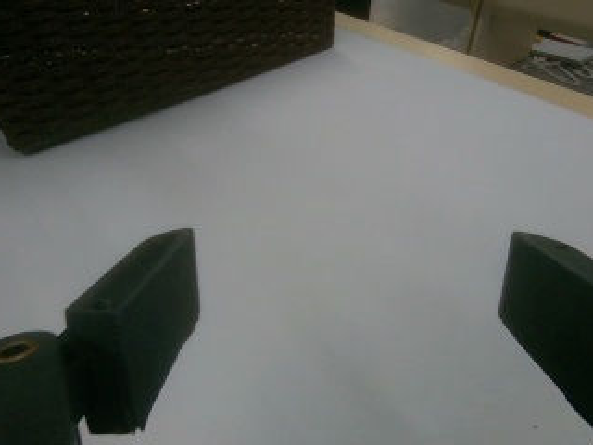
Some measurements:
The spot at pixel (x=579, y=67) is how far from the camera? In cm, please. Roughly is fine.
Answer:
183cm or so.
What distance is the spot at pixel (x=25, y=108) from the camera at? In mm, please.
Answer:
339mm from the camera.
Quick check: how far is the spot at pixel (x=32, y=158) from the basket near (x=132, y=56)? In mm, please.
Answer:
About 125mm.
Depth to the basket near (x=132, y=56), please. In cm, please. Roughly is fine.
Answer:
The camera is 37cm from the basket near (x=132, y=56).
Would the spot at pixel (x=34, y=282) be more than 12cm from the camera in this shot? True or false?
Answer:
True.
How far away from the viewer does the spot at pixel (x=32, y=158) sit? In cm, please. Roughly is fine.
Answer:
Estimated at 36cm.
